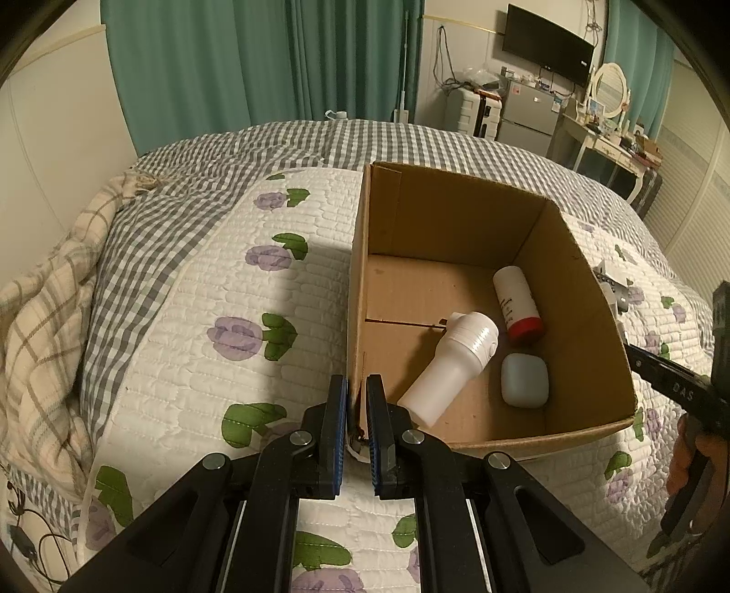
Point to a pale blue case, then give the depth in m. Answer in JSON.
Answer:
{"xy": [525, 381], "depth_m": 0.203}

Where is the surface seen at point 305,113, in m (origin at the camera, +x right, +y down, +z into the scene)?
(-0.388, -1.585, 1.809)

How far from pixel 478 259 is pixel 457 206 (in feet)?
0.247

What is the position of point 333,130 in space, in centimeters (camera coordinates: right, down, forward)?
(-4.2, -37.8, 49.5)

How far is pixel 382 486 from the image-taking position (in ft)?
0.212

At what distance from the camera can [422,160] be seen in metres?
0.421

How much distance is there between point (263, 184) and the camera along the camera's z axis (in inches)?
14.37

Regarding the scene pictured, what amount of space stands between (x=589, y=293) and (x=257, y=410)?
26.7 cm

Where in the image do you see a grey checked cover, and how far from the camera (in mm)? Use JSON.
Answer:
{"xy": [320, 142], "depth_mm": 479}

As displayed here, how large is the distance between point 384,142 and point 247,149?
283 millimetres

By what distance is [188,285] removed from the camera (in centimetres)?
23.6

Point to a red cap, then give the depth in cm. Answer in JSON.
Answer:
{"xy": [524, 329], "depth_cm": 22.2}

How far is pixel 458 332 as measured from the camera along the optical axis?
205 mm

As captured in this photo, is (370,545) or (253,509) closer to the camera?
(253,509)

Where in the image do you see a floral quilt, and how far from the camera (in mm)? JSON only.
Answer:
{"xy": [237, 292], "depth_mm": 242}

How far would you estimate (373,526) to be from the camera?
15.4 cm

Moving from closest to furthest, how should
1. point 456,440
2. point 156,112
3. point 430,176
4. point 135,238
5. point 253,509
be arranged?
1. point 253,509
2. point 456,440
3. point 430,176
4. point 135,238
5. point 156,112

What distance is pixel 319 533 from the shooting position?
13.1cm

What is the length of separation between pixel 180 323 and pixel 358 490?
0.194 m

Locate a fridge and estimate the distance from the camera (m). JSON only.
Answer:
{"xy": [529, 114], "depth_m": 1.201}

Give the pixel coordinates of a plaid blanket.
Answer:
[41,319]

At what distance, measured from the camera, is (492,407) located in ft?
0.683

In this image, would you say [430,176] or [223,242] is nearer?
[430,176]
